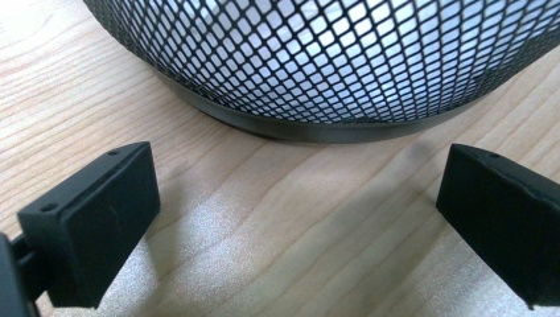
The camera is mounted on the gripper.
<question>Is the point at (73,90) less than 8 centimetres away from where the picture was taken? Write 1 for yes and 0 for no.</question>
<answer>0</answer>
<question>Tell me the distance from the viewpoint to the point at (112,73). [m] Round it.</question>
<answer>0.14 metres.</answer>
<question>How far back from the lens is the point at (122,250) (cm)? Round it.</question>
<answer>7 centimetres.</answer>
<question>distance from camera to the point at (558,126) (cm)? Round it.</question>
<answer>14 centimetres.</answer>
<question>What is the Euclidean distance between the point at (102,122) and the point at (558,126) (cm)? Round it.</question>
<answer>23 centimetres.</answer>
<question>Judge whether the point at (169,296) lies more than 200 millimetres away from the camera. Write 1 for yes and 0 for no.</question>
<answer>0</answer>
